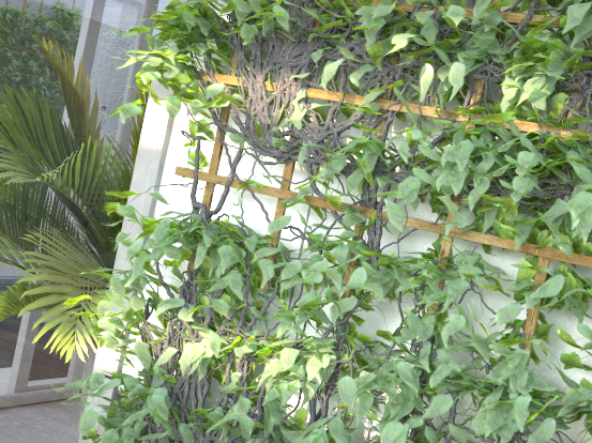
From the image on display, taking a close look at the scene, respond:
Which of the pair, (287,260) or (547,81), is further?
(287,260)

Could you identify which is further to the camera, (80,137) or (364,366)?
(80,137)

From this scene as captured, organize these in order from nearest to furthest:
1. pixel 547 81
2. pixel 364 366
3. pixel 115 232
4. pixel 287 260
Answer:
pixel 547 81 < pixel 364 366 < pixel 287 260 < pixel 115 232

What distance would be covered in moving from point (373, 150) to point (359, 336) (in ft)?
1.38

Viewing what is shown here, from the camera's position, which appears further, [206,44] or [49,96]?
[49,96]

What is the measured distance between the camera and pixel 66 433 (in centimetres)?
257

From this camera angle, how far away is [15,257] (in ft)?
8.89

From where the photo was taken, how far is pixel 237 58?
7.03 feet

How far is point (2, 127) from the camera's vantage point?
2773mm

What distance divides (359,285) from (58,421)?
1139mm

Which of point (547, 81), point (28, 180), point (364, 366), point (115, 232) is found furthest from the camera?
point (28, 180)

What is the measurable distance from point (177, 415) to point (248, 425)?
23 cm

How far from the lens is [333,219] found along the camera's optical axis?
7.06 ft

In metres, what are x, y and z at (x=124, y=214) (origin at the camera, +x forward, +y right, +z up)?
(2.25, -0.40, 0.02)

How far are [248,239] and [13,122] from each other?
103 cm

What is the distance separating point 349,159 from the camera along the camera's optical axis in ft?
6.47

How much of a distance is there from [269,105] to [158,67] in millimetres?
310

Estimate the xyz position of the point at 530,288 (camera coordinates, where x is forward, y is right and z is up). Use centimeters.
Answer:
(172, 43, -12)

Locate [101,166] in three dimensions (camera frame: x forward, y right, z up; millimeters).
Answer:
(2564, -514, 147)

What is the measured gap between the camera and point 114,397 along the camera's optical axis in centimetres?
245

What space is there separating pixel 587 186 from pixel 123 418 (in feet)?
3.99

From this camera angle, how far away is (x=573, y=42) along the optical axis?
1.69 m

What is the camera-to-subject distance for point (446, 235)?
1.79m
